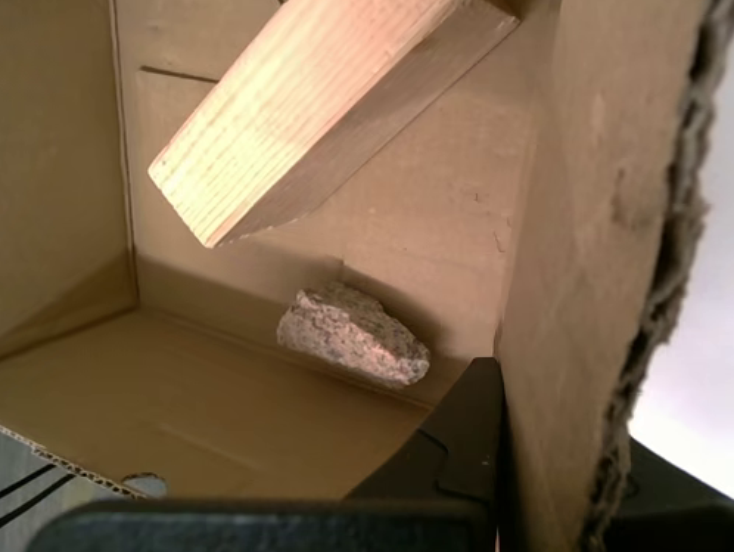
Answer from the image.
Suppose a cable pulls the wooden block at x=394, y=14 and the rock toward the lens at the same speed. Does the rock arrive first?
no
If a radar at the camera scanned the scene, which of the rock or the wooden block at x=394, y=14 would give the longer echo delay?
the rock
